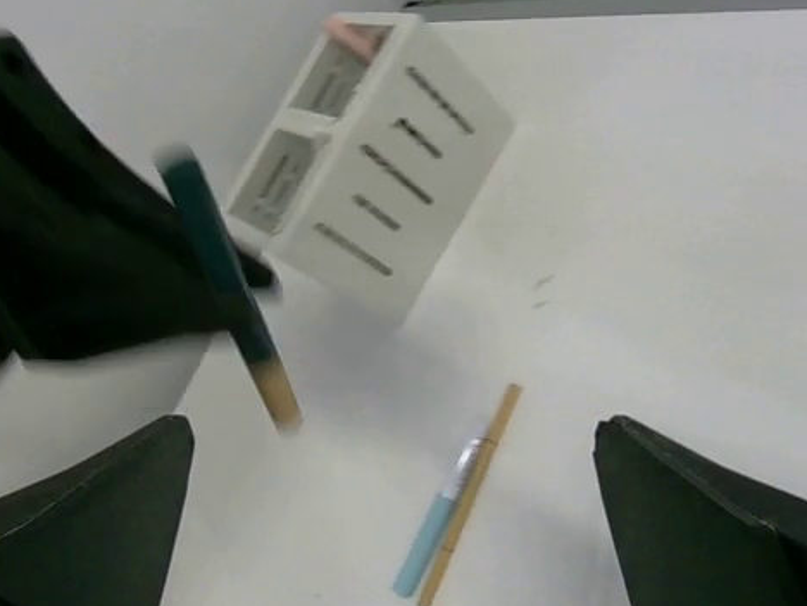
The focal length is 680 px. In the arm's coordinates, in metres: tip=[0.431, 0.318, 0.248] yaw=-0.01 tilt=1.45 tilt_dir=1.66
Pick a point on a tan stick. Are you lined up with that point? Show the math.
Tan stick: at (490, 441)
Spot straight below the gripper: (741, 596)
Error right in the image ≈ -0.128 m
Error up in the image ≈ 0.112 m
Image right, in the arm's axes = (cos(yaw), sin(yaw)) = (cos(-0.01), sin(-0.01)) = (1.000, -0.010)
Image up, in the arm's axes = (-sin(yaw), cos(yaw)) = (0.010, 1.000)
Move = error right × image right + error up × image up = -0.128 × (1.000, -0.010) + 0.112 × (0.010, 1.000) = (-0.127, 0.113) m
Goal = tip + move = (0.431, 0.318) + (-0.127, 0.113) = (0.304, 0.431) m
Length of the move = √((-0.127)² + 0.113²) = 0.170 m
Lined up (within 0.02 m)? 0.170 ≥ 0.02, so no
